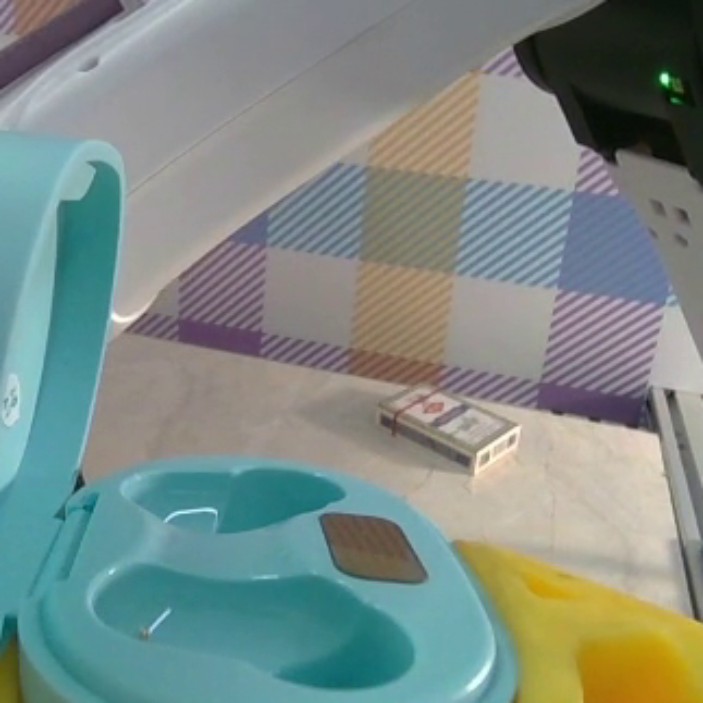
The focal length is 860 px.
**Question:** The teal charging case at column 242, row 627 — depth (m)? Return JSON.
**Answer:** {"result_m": 0.07}

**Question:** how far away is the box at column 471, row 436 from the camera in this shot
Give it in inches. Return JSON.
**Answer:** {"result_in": 24}

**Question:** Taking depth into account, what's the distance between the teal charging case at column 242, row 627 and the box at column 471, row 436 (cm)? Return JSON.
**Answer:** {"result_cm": 57}

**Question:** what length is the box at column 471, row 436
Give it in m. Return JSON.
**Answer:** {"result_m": 0.09}

